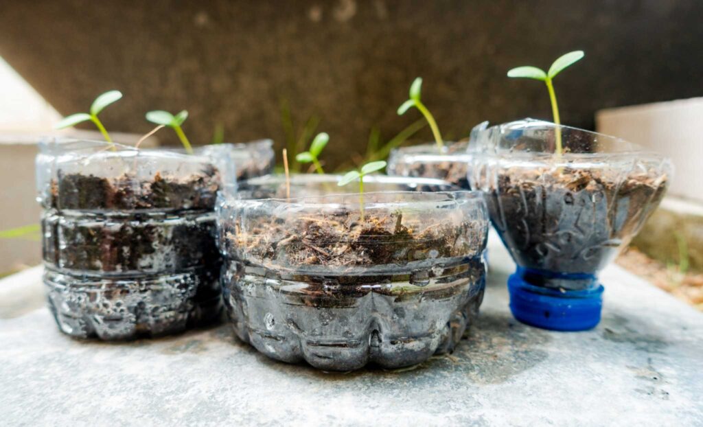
### Camera-to-blue bottle cap range (mm)?
Its depth is about 235 millimeters.

### Could you estimate how far the sprout in soil at pixel (548, 82) is from the camera (mm)?
Approximately 225 millimeters.

### Find the real distance, not the image one, between the sprout in soil at pixel (548, 82) and the blue bottle cap at pixel (555, 305). (Unit: mm)
I'd say 74 millimeters.

